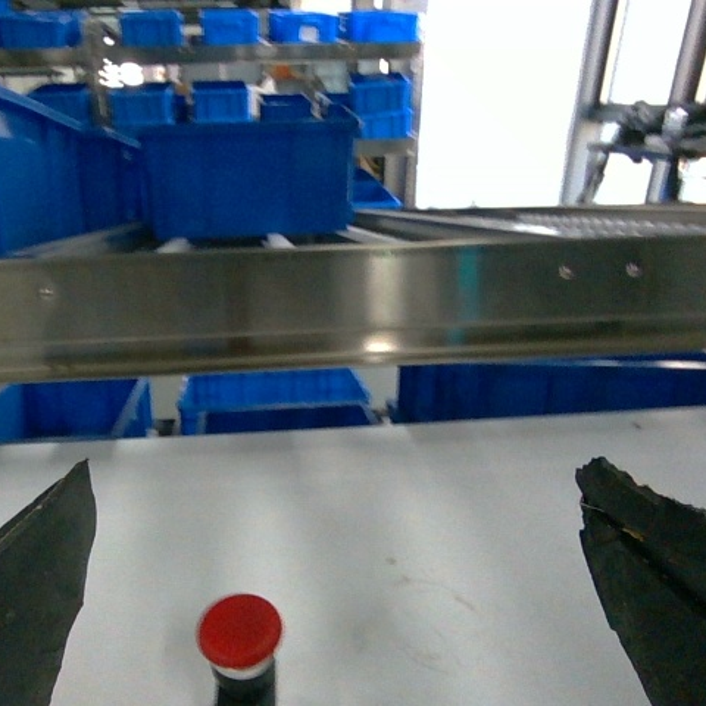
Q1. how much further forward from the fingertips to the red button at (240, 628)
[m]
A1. Something like 0.093 metres.

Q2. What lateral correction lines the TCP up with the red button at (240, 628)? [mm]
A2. Close to 24 millimetres to the left.

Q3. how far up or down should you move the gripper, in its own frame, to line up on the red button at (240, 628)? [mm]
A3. Shift 164 millimetres down.

